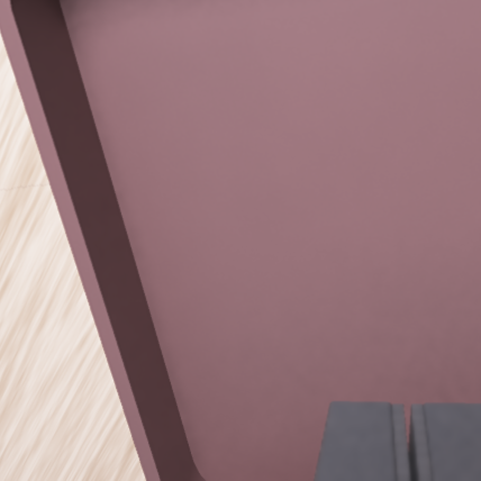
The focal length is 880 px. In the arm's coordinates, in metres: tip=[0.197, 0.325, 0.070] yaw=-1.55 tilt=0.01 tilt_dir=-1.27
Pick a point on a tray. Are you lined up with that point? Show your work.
Tray: pixel (396, 188)
Going straight down, the gripper lands at: (375, 167)
Gap right in the picture ≈ 0.006 m
Gap up in the picture ≈ -0.006 m
Picture right, in the arm's axes = (cos(yaw), sin(yaw)) = (cos(-1.55), sin(-1.55)) = (0.021, -1.000)
Picture up, in the arm's axes = (-sin(yaw), cos(yaw)) = (1.000, 0.021)
Move = gap right × picture right + gap up × picture up = 0.006 × (0.021, -1.000) + (-0.006) × (1.000, 0.021) = (-0.006, -0.006) m
Target = tip + move = (0.197, 0.325) + (-0.006, -0.006) = (0.191, 0.319) m
Length of the move = √((-0.006)² + (-0.006)²) = 0.008 m
Lined up (within 0.02 m)? 0.008 < 0.02, so yes
